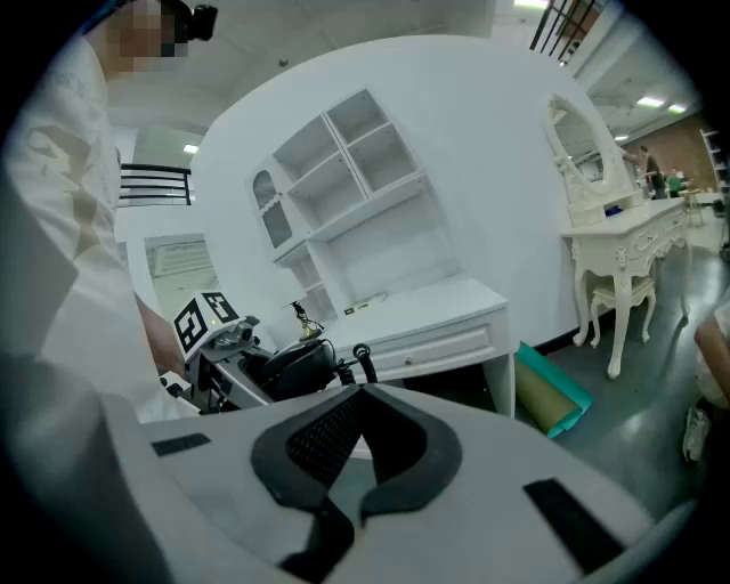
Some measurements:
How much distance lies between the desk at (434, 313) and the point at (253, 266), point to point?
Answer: 1.618 m
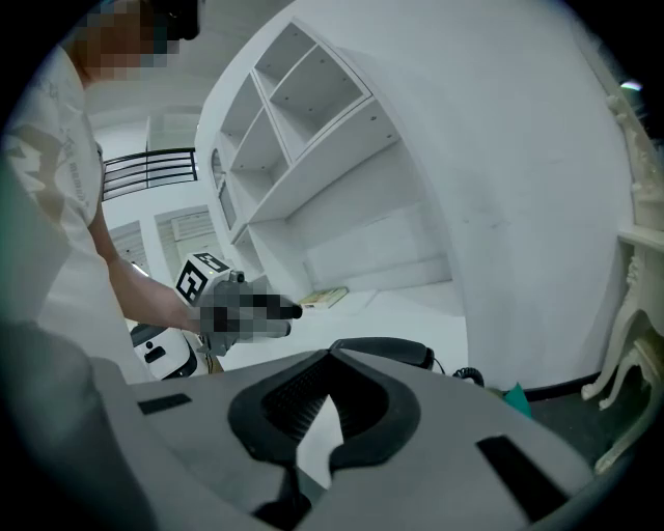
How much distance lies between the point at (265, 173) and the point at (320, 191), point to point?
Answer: 0.403 m
